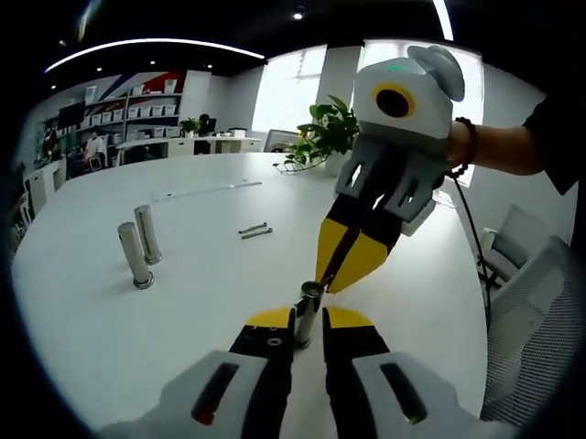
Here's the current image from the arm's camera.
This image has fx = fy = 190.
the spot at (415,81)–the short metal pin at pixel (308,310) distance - 14.8 centimeters
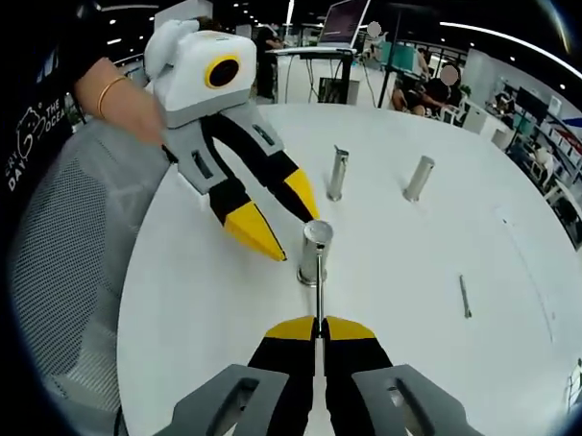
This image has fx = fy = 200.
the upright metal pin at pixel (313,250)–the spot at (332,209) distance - 11.0 centimeters
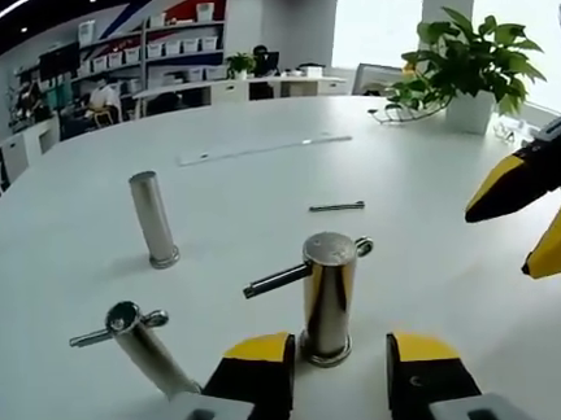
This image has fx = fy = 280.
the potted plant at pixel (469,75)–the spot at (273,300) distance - 68.0 centimeters
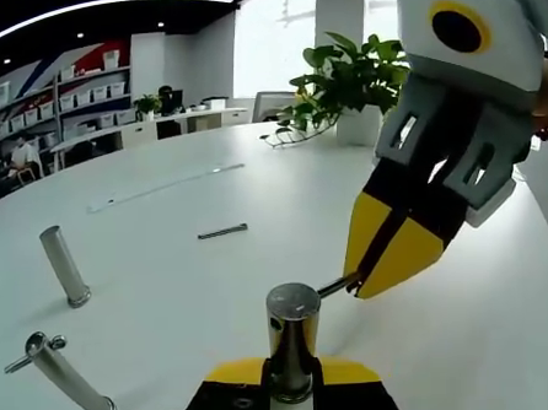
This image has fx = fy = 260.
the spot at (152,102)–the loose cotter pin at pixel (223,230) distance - 326.4 centimeters
